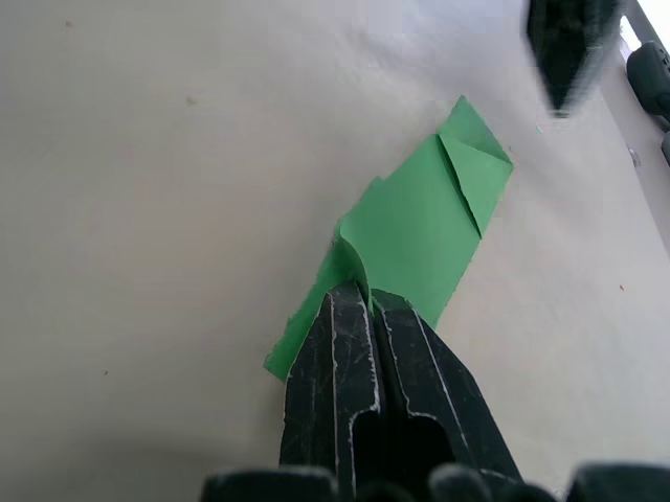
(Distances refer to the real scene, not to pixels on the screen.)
The distance of point (326, 245) from point (280, 375) is about 4.0 centimeters.
Point (540, 322) appears at a camera distance of 15.9 centimeters.
The distance between the lens and point (326, 245) is 11.9 centimeters.
Point (143, 328) has a depth from the camera of 8.5 centimeters.
